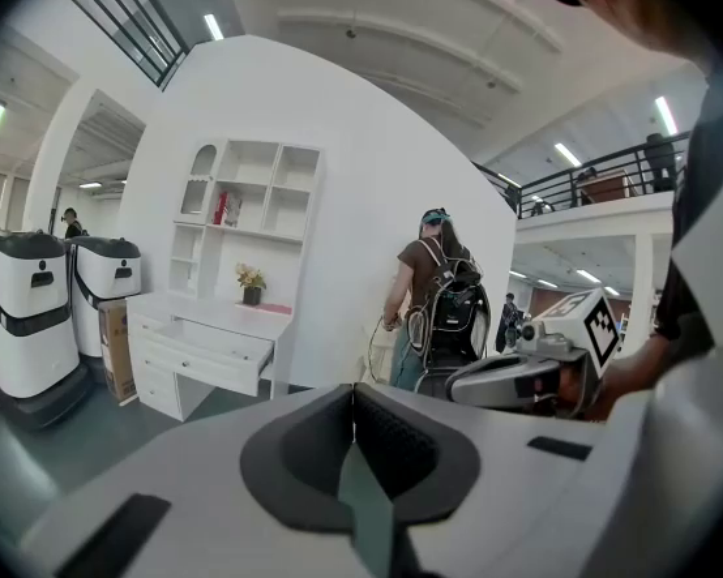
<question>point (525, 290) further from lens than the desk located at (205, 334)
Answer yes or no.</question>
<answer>Yes</answer>
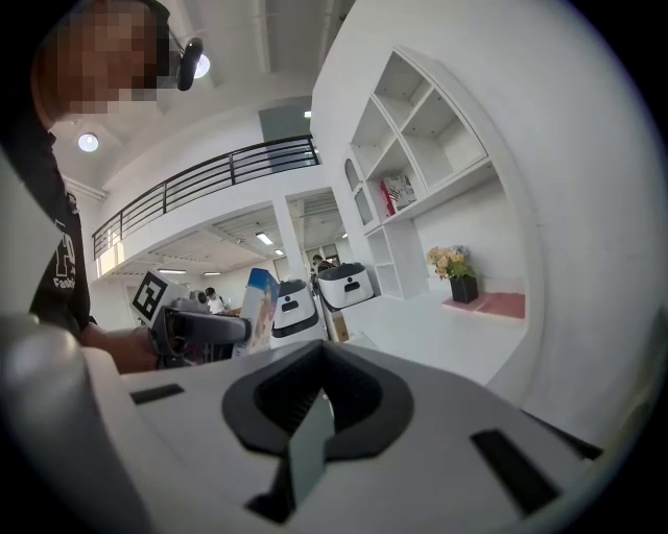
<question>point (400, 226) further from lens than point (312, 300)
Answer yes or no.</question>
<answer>No</answer>
